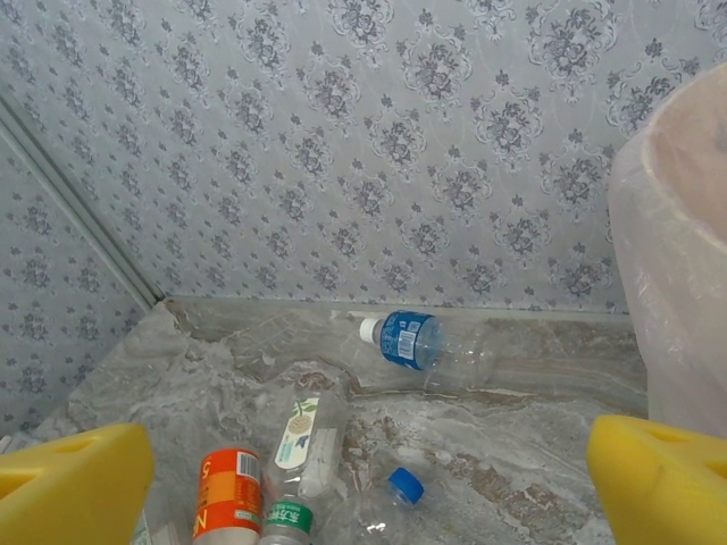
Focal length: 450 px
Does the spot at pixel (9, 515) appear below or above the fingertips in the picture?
Below.
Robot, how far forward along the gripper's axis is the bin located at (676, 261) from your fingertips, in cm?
7 cm.
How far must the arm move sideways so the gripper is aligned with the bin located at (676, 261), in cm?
Right 11 cm.
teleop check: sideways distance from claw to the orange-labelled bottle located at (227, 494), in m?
Left 0.13 m.
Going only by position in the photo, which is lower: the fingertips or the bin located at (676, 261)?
The fingertips.
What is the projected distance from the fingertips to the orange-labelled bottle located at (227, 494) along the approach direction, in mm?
211 mm.
